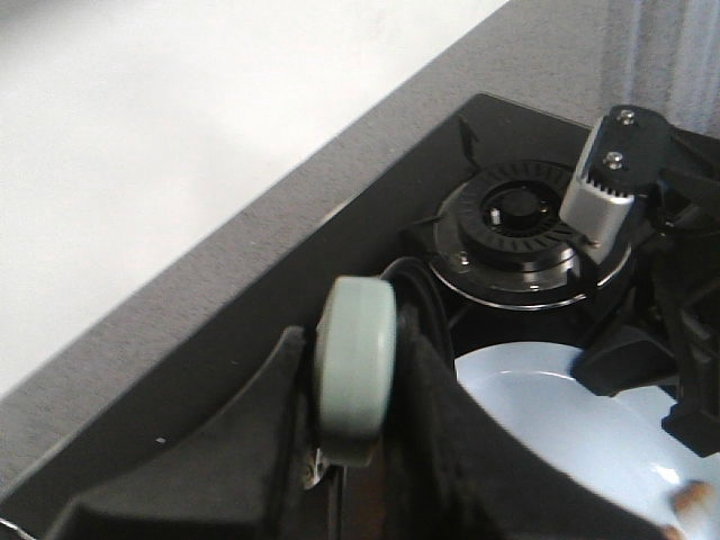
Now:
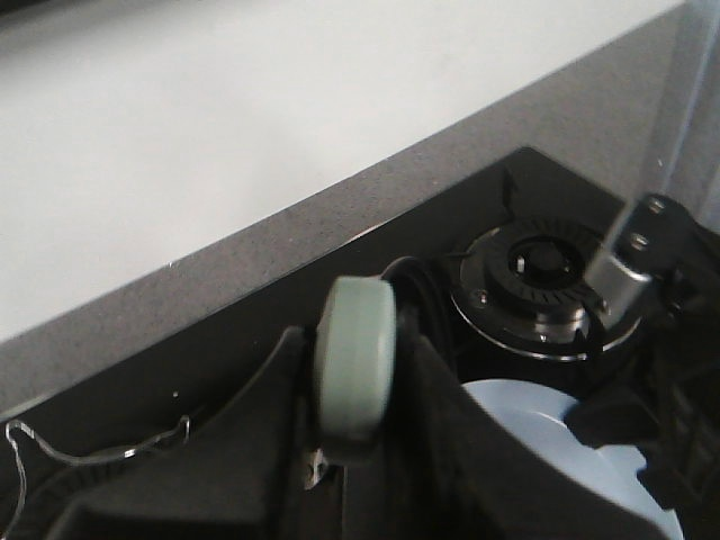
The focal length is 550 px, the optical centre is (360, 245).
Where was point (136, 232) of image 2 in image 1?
[82, 268]
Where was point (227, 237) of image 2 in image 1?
[185, 254]
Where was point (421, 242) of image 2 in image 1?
[388, 215]
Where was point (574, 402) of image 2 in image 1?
[578, 352]
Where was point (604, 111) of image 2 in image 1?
[552, 42]
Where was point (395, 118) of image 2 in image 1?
[336, 92]
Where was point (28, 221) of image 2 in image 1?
out of view
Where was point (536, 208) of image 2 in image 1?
[501, 155]
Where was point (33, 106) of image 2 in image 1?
out of view
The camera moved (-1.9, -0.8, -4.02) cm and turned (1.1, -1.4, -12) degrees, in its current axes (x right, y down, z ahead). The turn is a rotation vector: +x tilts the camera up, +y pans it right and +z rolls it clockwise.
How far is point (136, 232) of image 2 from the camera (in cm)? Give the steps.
Match in image 1: (82, 268)
Lens distortion: small
With the camera's turn undone = (82, 268) rotated by (-1.1, 1.4, 12) degrees = (99, 222)
Shift in x = 99 − 136 = -37 px
Pixels from centre = 99 − 360 = -261 px
Depth = (focal length × move right − pixels from centre × move ahead) / shift = (550 × (-1.9) − (-261) × (-4.02)) / (-37) = (-1045 − 1049.22) / (-37) = -2094.22 / (-37) = 56.6 cm
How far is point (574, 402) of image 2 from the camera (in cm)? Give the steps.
Match in image 1: (578, 352)
Lens distortion: small
With the camera's turn undone = (578, 352) rotated by (-1.1, 1.4, 12) degrees = (566, 409)
Shift in x = 566 − 574 = -8 px, too small to triangulate
Estimated depth ≈ 36.4 cm
